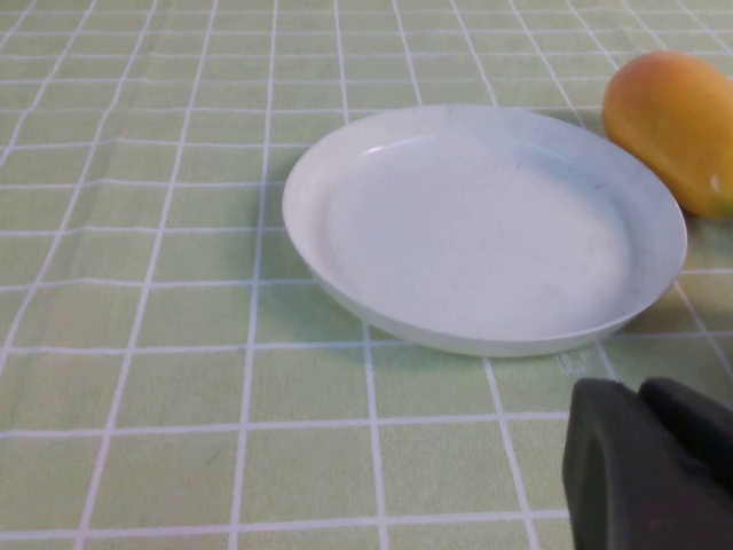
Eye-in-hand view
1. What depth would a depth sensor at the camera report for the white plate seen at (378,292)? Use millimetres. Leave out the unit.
308
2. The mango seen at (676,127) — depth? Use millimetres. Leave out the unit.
346
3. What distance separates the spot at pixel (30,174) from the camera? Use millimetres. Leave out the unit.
374
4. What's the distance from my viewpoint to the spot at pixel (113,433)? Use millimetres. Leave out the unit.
253
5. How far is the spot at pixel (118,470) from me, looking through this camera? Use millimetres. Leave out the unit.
242
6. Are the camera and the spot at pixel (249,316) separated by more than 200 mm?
yes
